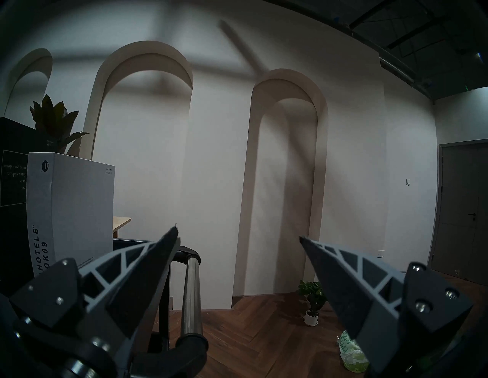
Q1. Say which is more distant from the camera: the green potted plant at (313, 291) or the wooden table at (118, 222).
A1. The green potted plant, it's more distant.

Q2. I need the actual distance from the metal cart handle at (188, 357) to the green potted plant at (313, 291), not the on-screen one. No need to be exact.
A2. About 65 inches, straight-line.

